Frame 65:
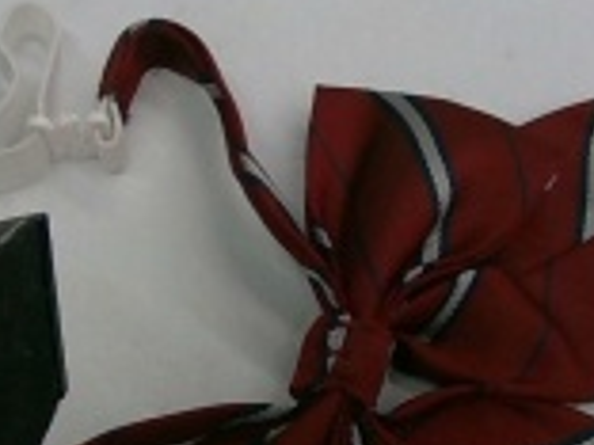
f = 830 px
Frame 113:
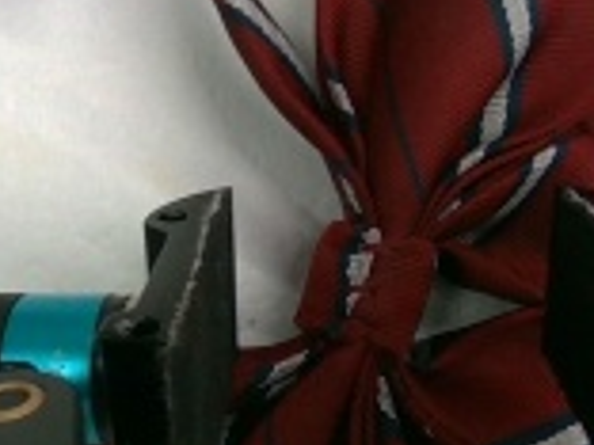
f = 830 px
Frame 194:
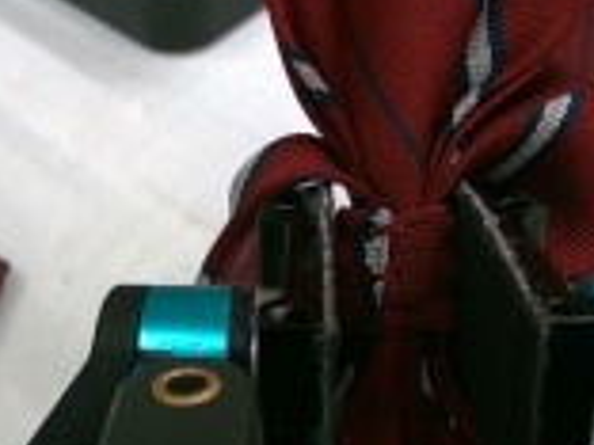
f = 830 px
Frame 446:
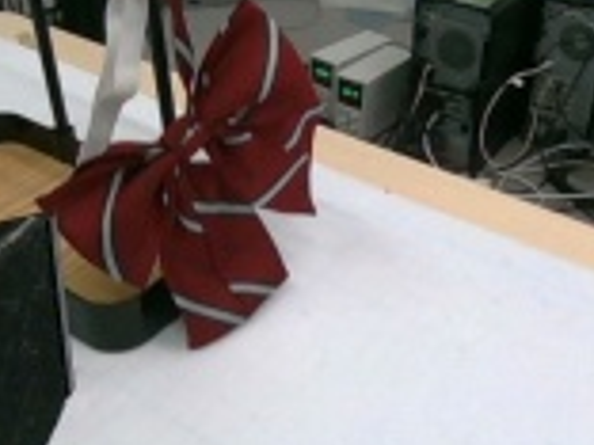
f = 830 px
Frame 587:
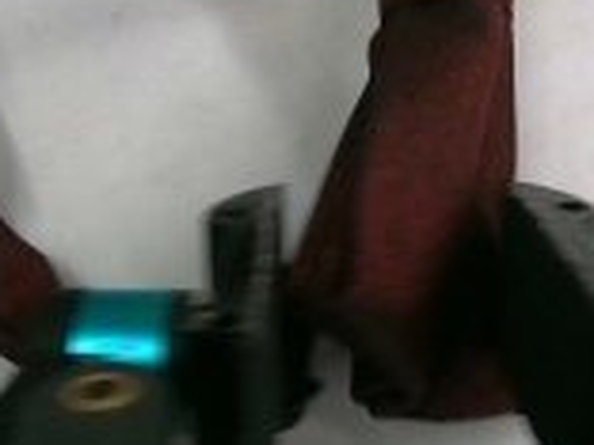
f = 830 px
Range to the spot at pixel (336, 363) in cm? About 11.6 centimeters.
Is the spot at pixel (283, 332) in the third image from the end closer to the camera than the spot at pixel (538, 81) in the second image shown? Yes.
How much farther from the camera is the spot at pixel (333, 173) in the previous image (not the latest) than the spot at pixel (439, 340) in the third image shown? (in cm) 39.5 centimeters.
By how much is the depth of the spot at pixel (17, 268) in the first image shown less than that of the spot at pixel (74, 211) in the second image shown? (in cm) 3.2 centimeters.
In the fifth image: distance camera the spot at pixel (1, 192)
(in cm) About 12.8 centimeters.
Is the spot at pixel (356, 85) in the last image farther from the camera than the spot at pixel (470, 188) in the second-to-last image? No.
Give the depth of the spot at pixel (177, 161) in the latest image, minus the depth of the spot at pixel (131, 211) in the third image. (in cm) -12.8 centimeters.
